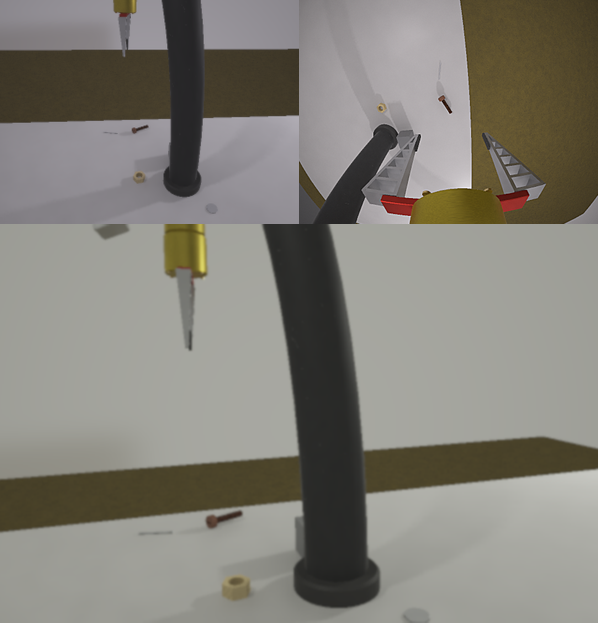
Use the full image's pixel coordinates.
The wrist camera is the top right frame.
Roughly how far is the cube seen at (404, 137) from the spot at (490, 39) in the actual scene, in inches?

Around 46.1 in, point to point.

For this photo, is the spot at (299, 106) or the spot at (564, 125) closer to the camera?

The nearer one is the spot at (299, 106).

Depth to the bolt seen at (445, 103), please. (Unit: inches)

Somewhere near 15.8 in.

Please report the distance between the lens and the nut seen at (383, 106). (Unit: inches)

Around 16.1 in.

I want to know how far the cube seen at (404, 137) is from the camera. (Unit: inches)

That's 16.2 in.

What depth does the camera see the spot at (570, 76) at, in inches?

I'd estimate 49.0 in.

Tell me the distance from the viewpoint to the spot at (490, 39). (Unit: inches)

Approximately 46.1 in.

